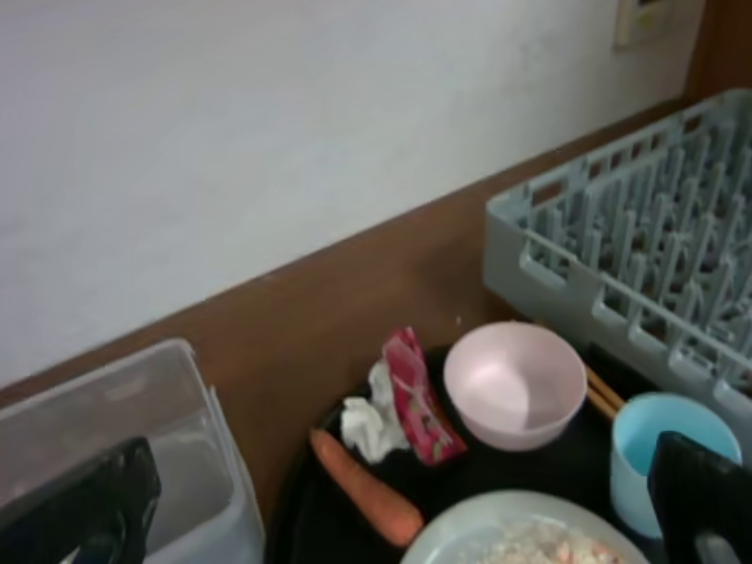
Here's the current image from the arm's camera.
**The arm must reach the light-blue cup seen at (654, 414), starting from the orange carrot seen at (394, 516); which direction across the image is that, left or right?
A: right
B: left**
A

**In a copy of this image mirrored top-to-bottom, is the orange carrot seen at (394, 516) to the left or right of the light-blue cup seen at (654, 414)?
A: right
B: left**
B

